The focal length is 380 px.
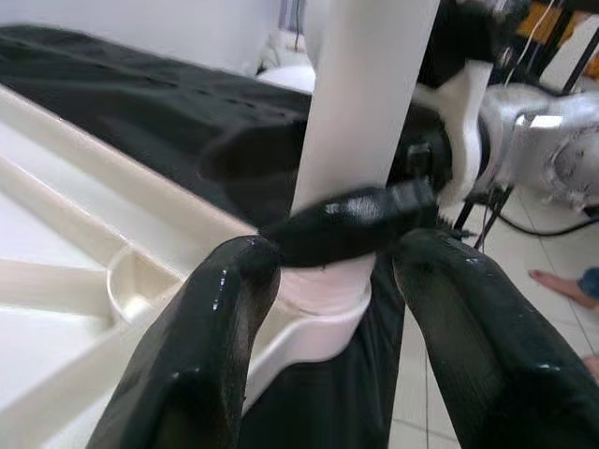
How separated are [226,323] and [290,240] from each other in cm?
6.2

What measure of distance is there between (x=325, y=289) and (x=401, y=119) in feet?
0.257

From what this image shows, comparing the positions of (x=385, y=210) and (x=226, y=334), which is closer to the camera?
(x=226, y=334)

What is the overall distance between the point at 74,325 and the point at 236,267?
12.8 cm

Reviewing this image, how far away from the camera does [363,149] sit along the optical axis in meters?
0.137

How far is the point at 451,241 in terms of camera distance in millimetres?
83

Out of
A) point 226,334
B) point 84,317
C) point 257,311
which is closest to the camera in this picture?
point 226,334

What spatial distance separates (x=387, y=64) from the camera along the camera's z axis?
123 millimetres

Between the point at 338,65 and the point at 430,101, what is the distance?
0.065 meters

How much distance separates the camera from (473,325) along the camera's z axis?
6.3cm

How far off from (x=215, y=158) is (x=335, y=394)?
124mm

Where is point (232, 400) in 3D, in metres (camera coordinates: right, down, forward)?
(-0.012, 0.030, 0.065)

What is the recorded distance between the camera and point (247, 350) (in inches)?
3.05

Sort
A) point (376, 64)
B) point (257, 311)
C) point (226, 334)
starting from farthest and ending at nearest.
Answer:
point (376, 64) > point (257, 311) > point (226, 334)

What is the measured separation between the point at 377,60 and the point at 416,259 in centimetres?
7.1

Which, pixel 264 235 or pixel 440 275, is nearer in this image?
pixel 440 275

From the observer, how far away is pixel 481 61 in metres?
0.141

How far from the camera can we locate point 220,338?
60 mm

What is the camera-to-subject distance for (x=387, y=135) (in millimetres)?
137

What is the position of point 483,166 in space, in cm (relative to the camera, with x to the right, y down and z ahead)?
(9.8, -3.2, 20.9)

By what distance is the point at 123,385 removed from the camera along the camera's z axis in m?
0.061

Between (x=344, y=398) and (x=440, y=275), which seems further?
(x=344, y=398)

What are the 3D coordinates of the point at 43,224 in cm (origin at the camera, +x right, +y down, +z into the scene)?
(-14.1, 0.1, 20.6)
